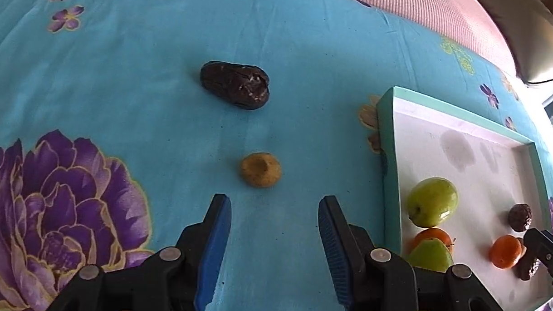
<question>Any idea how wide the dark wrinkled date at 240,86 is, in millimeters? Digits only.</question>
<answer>29</answer>
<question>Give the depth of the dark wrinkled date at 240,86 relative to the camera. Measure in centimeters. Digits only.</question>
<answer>19.5</answer>
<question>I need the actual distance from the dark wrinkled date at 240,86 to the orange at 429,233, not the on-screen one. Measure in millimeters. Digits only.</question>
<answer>179</answer>
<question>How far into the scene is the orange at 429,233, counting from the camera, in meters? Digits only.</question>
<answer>0.174</answer>
